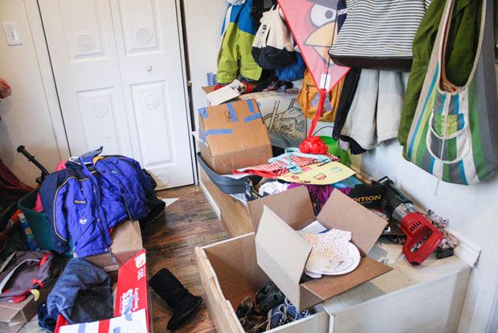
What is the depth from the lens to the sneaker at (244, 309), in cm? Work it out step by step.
Opposite edges: (236, 315), (253, 299)
Actual size across the view ≈ 9.3 cm
Size in pixels = √((253 - 236)² + (315 - 299)²) = 23 px
Focal length ≈ 370 px
Distance = focal length · actual size / size in pixels = 370 · 9.3 / 23 = 149.6 cm
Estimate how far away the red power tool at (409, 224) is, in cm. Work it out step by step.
Opposite edges: (377, 181), (437, 247)
Actual size across the view ≈ 30.6 cm
Size in pixels = √((437 - 377)² + (247 - 181)²) = 89 px
Distance = focal length · actual size / size in pixels = 370 · 30.6 / 89 = 127.2 cm
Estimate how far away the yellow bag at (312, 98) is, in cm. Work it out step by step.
Opposite edges: (343, 76), (331, 122)
Actual size across the view ≈ 24.0 cm
Size in pixels = √((343 - 331)² + (122 - 76)²) = 48 px
Distance = focal length · actual size / size in pixels = 370 · 24.0 / 48 = 185.0 cm
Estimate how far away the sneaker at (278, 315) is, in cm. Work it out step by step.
Opposite edges: (284, 304), (267, 330)
Actual size across the view ≈ 11.2 cm
Size in pixels = √((284 - 267)² + (330 - 304)²) = 31 px
Distance = focal length · actual size / size in pixels = 370 · 11.2 / 31 = 133.7 cm
